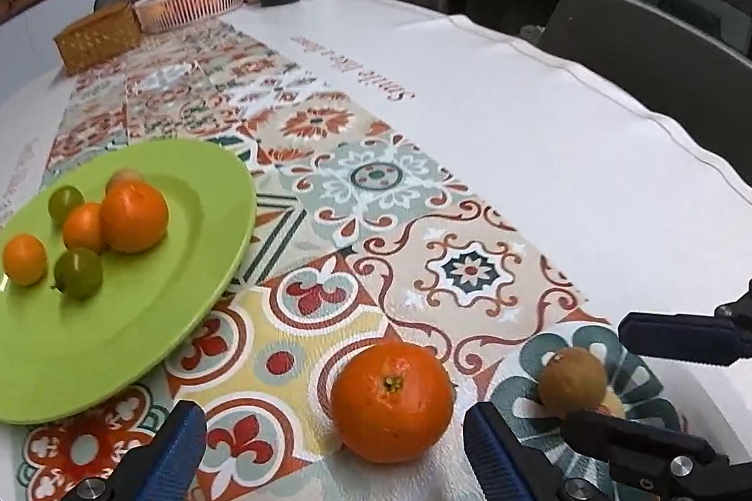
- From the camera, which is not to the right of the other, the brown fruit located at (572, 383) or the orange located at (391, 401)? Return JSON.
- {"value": "the orange"}
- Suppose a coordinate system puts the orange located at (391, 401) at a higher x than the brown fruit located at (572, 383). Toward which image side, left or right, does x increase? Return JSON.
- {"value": "left"}
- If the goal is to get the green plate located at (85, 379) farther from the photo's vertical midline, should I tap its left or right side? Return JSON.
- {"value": "right"}
